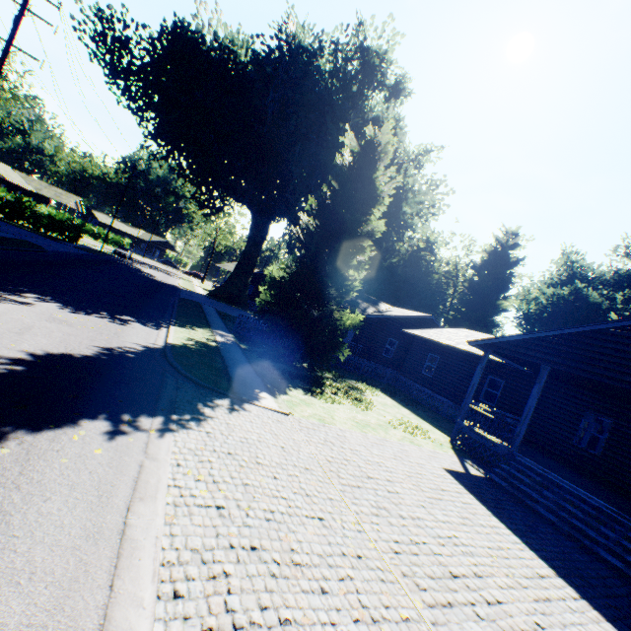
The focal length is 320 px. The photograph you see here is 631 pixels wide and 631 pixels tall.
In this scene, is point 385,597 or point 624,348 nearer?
point 385,597

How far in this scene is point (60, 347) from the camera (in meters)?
7.49

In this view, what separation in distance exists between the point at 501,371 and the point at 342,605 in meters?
18.1

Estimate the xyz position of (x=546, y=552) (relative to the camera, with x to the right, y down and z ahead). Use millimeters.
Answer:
(5216, 5349, 7117)

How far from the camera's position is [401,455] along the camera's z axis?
965 cm

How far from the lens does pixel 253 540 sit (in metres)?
3.98

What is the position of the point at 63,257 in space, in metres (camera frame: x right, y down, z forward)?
(-18.09, -4.14, 22.66)

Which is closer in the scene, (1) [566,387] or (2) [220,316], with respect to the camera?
(1) [566,387]

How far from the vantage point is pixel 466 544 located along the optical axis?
6.09 metres

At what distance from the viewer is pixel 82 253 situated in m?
30.1

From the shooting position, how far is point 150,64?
30094 mm

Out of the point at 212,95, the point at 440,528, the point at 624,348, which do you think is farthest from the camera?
the point at 212,95

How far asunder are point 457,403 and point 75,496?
20.5 metres

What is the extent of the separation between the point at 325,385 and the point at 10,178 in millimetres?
57451

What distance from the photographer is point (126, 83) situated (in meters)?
30.7

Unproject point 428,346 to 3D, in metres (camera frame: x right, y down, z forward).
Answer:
(8.50, 2.34, 23.77)

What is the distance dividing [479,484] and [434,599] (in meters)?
6.76

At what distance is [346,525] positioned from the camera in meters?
5.14

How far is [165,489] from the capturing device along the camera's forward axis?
4.30 meters

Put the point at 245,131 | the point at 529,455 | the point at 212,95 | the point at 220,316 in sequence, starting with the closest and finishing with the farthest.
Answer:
the point at 529,455, the point at 220,316, the point at 212,95, the point at 245,131

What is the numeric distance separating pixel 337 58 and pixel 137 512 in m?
50.7

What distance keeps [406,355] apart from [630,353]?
18.0 meters

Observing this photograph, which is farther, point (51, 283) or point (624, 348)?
point (51, 283)
